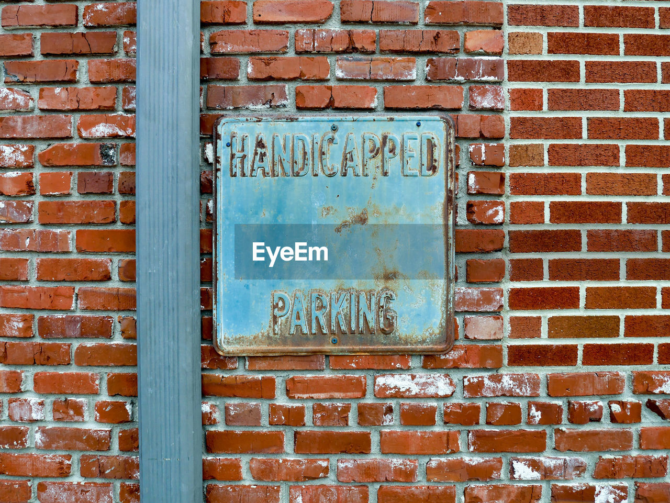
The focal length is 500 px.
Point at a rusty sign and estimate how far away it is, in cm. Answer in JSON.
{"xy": [334, 236], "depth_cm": 127.2}
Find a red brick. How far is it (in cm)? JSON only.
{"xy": [246, 96], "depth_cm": 128.5}
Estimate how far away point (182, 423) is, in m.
1.182
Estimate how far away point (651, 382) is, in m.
1.296
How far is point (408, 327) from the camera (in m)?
1.278
